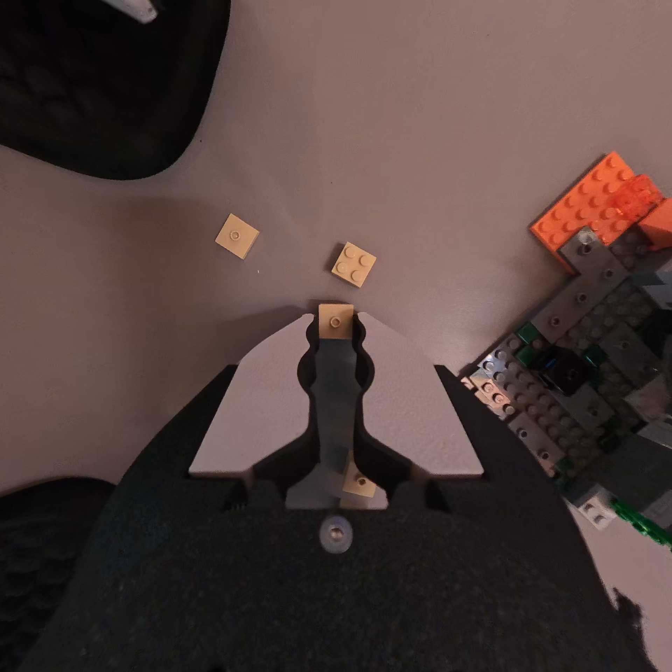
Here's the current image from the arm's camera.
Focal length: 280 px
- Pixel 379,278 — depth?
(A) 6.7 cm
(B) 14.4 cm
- B
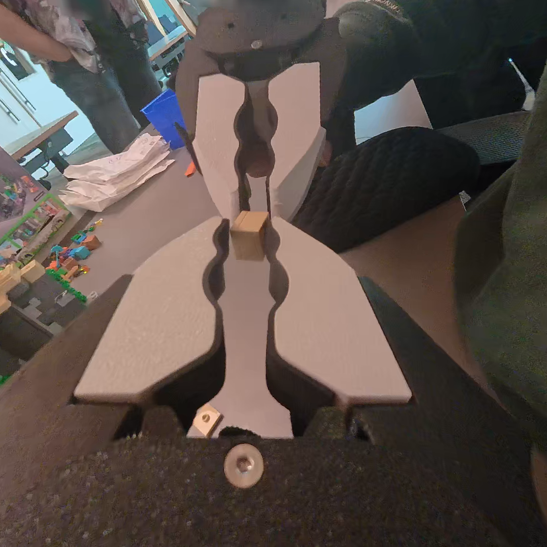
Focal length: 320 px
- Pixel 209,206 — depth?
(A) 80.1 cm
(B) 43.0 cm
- B
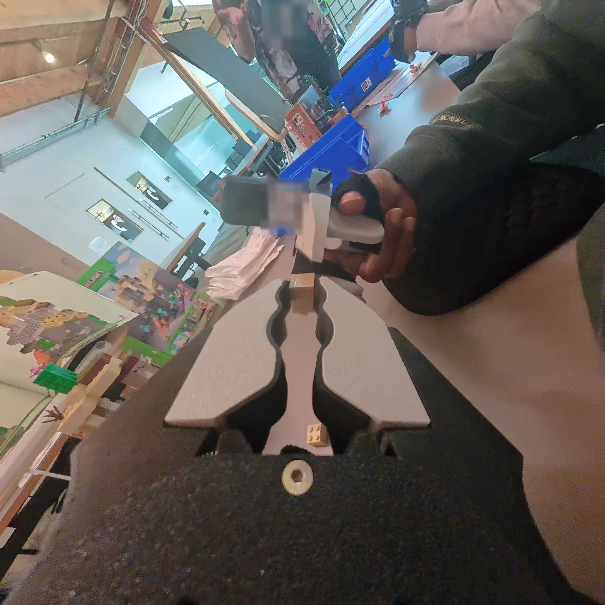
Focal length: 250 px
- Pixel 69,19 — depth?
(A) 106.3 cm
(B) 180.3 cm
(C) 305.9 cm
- C
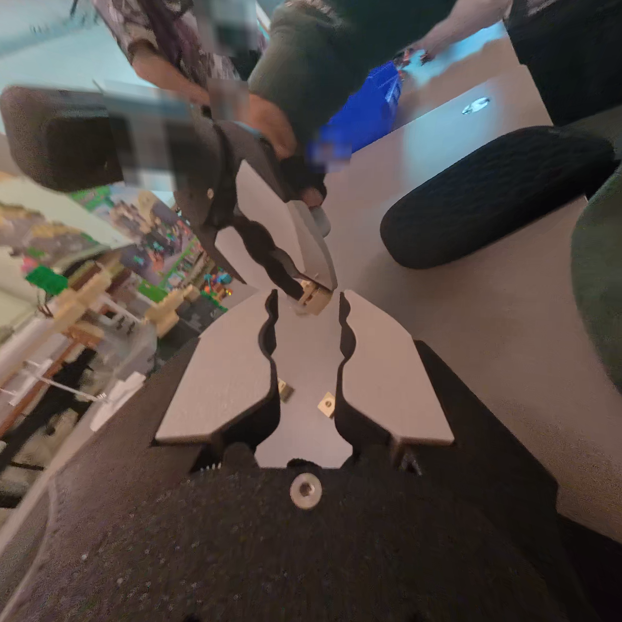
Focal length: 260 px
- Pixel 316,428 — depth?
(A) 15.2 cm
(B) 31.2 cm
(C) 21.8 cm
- C
